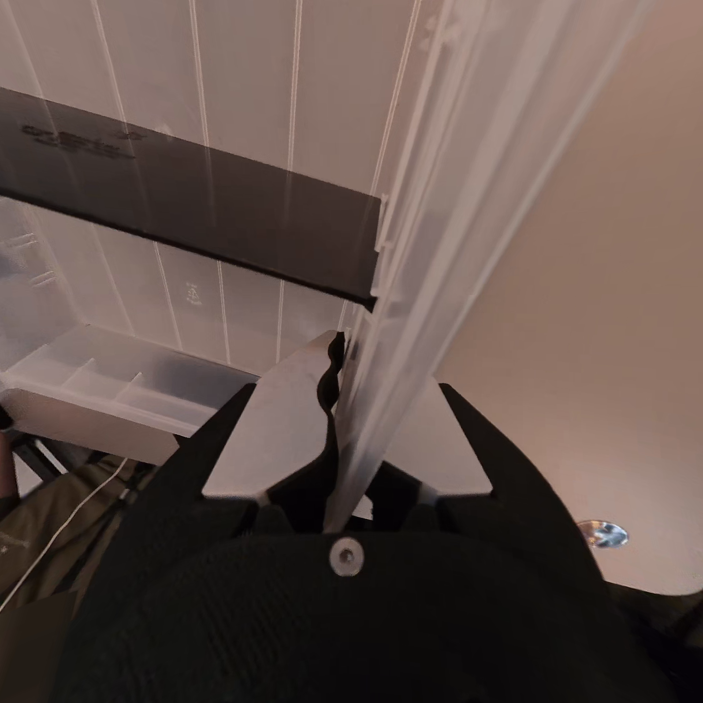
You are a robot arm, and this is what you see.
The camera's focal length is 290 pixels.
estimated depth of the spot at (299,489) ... 7 cm
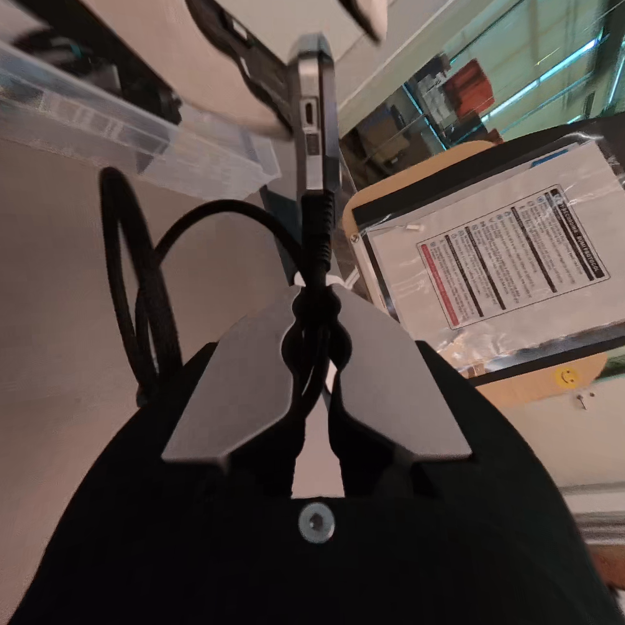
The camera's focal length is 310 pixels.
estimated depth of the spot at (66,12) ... 9 cm
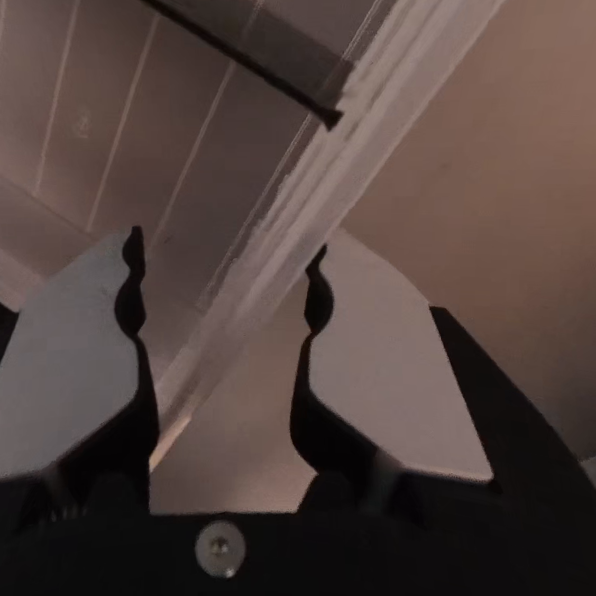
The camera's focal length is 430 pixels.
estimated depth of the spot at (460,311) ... 18 cm
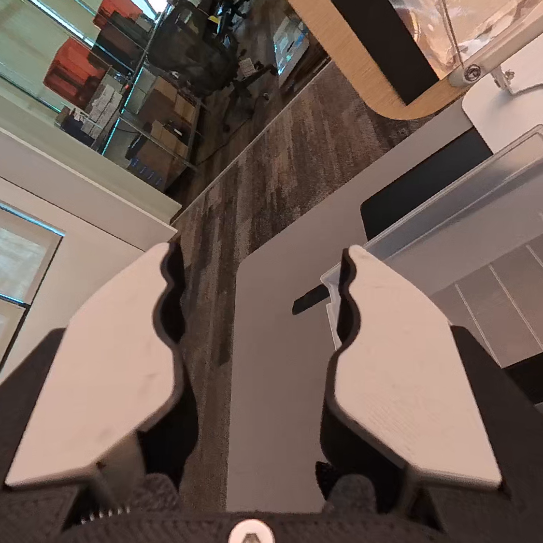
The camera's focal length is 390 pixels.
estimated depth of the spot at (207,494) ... 161 cm
